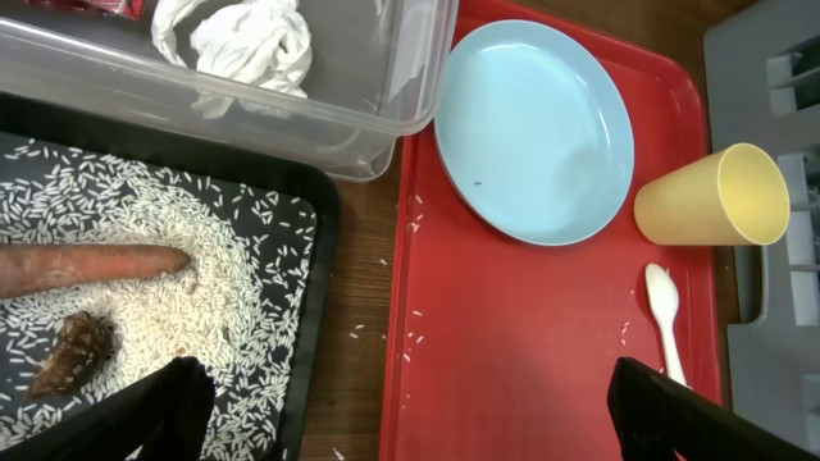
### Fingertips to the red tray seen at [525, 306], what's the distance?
Roughly 24.2 cm.

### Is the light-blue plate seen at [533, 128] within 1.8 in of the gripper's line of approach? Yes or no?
No.

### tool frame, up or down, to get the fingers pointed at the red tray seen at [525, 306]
Down.

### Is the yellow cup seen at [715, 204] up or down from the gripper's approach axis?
Down.

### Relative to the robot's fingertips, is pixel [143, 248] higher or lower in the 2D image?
Higher.

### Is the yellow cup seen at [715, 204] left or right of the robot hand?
Right.

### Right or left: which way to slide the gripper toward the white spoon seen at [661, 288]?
Right.

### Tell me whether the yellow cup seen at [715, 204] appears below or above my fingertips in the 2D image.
Above.

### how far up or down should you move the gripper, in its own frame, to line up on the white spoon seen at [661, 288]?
Down: 12.9 cm.

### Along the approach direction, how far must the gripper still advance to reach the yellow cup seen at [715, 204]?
Roughly 19.5 cm.

